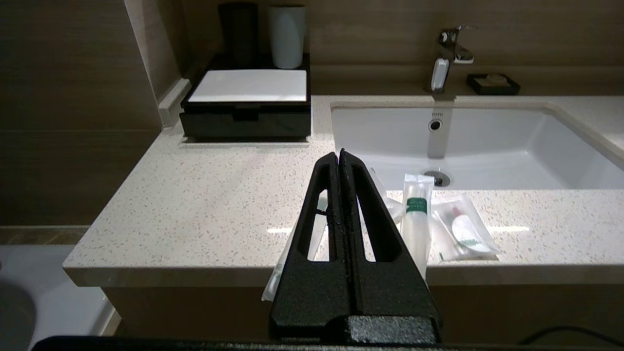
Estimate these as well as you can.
width across the white packet at (464, 243): 6.4 cm
the white packet at (464, 243) depth (from camera): 37.0 cm
